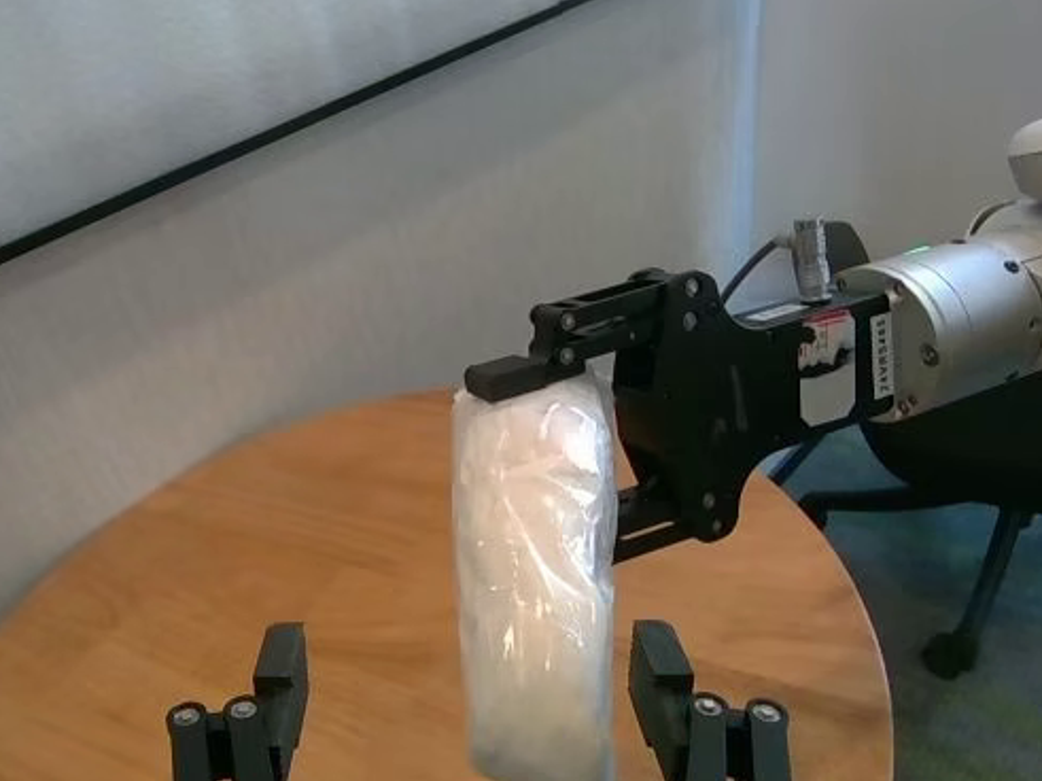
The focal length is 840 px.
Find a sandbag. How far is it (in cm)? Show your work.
Position in the image: (537, 593)
Endpoints: (457, 588), (614, 588)
Span in pixels = 614 - 457 = 157 px
Actual span ~ 3.8 cm
Depth = focal length * actual span / span in pixels = 840 * 3.8 / 157 = 20.3 cm
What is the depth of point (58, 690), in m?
0.560
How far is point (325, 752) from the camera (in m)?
0.464
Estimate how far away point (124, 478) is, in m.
0.721
